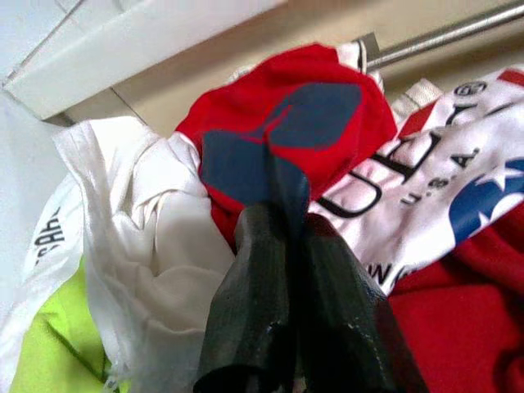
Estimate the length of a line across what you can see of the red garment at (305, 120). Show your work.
Physical size ≈ 10.4 cm
Endpoints: (200, 177), (375, 84)
Size in the image = √((375 − 200)² + (177 − 84)²) = 198 px
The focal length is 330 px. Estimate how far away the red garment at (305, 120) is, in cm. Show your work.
Distance = focal length × physical size ÷ size in the image = 330 × 10.4 ÷ 198 = 17.3 cm
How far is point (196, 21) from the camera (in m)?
0.225
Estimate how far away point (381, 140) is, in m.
0.173
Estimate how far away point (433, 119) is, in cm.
18.5
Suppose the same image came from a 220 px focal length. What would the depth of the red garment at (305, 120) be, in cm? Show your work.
Distance = focal length × physical size ÷ size in the image = 220 × 10.4 ÷ 198 = 11.6 cm
